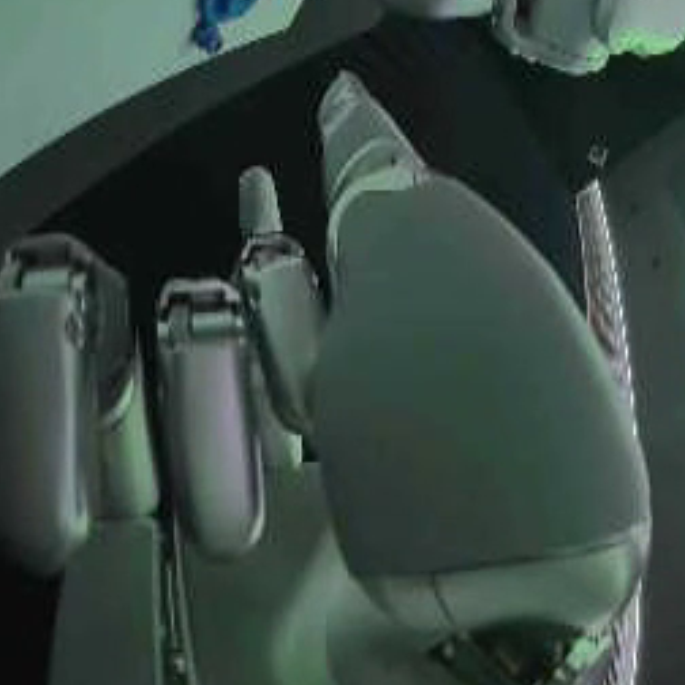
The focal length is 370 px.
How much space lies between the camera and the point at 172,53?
0.227 m

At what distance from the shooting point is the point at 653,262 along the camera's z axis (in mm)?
1504

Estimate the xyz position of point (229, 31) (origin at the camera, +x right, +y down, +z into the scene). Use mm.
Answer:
(-107, -219, 271)

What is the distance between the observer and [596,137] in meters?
1.974

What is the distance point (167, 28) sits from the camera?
0.199 m

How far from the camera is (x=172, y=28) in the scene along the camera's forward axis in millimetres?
204

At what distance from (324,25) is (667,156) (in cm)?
248.9

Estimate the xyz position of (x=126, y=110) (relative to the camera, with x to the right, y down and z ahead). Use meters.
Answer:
(-0.181, -0.143, 0.244)

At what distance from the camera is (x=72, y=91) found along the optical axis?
168 millimetres

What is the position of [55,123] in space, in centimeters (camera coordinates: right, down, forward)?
(-18.7, -10.1, 17.5)

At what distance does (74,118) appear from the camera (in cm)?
18.8

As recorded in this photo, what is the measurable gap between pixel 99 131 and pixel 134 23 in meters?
0.093

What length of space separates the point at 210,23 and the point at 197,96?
4.95 inches

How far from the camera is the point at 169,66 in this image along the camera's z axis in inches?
9.35

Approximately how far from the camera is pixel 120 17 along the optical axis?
0.156 m
